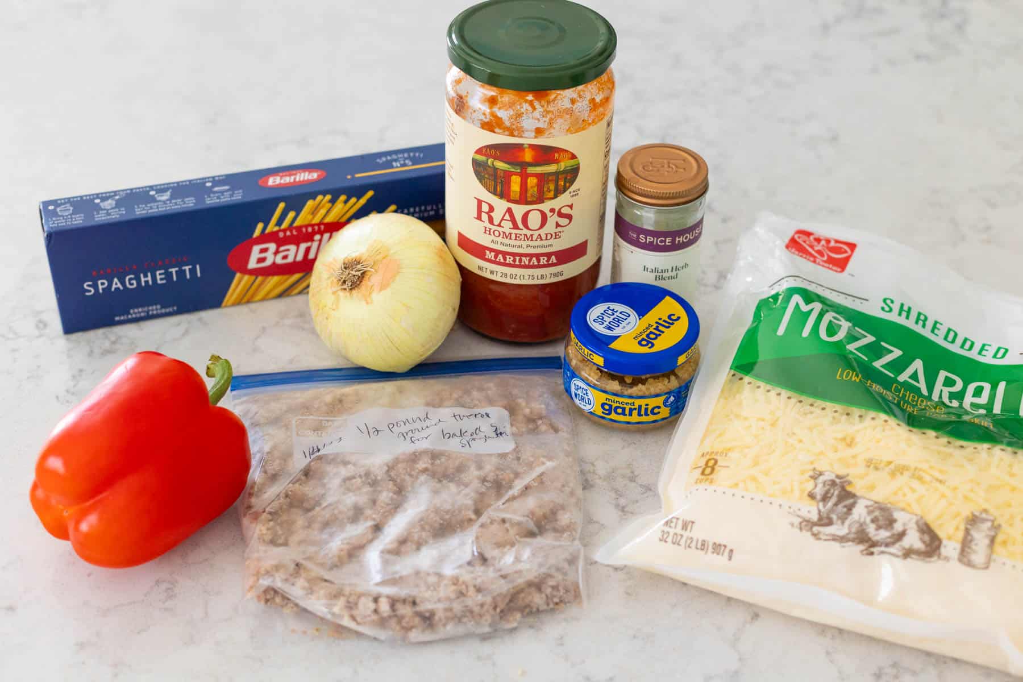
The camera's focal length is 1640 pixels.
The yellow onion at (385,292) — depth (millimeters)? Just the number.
867
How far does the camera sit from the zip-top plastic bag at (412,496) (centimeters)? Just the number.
82.1
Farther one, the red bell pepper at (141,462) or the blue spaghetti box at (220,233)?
blue spaghetti box
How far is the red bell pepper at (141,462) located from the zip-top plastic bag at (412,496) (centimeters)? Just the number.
13.4
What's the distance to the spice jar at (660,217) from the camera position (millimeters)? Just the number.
870
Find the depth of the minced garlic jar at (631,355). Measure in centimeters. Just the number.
83.1
